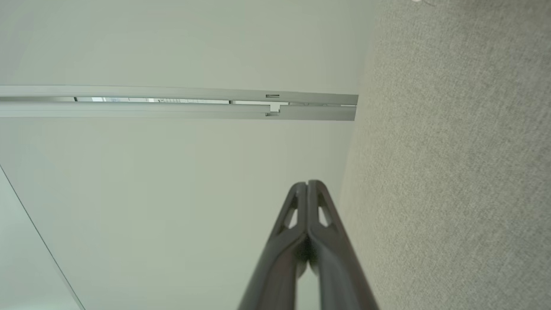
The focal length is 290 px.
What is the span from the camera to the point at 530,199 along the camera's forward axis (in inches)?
5.32

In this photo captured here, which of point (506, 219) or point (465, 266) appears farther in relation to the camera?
point (465, 266)

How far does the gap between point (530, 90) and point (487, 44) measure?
0.045 metres

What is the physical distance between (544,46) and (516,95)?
2.6cm

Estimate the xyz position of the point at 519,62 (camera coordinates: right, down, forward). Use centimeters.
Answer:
(12.8, -4.9, 14.2)

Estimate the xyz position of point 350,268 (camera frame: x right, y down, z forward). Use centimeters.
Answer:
(1.7, 2.6, 6.5)

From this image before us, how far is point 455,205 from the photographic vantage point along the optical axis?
19.0 centimetres

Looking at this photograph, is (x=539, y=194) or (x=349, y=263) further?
(x=539, y=194)

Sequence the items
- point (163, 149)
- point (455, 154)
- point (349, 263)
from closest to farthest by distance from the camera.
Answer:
point (349, 263) < point (455, 154) < point (163, 149)

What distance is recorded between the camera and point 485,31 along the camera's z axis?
16.7cm

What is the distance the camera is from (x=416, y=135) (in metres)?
0.245

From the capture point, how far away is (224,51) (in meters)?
0.630

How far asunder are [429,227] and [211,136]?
1.902 feet

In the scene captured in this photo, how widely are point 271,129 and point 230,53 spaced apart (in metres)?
0.194

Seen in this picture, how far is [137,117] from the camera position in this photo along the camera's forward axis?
70.8cm

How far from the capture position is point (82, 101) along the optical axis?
68.9 cm

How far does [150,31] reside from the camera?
61.0cm

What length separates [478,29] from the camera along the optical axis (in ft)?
0.569

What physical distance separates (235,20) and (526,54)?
55.5 cm

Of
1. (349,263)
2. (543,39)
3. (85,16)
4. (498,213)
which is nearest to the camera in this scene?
(349,263)

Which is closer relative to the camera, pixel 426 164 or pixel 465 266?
pixel 465 266

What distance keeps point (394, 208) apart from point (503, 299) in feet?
0.454

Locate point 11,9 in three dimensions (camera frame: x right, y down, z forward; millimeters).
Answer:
(-512, -282, 588)
